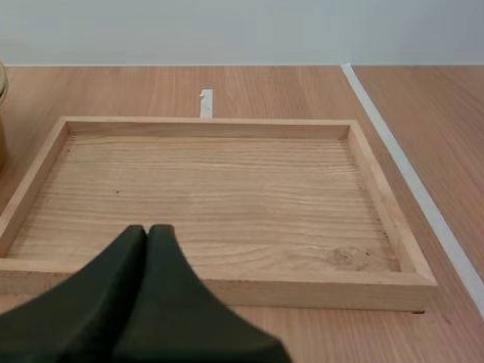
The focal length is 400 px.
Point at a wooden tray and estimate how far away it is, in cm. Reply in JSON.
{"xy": [286, 215], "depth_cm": 27.6}
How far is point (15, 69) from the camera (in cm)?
48.9
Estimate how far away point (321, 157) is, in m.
0.32
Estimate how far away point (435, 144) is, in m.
0.35
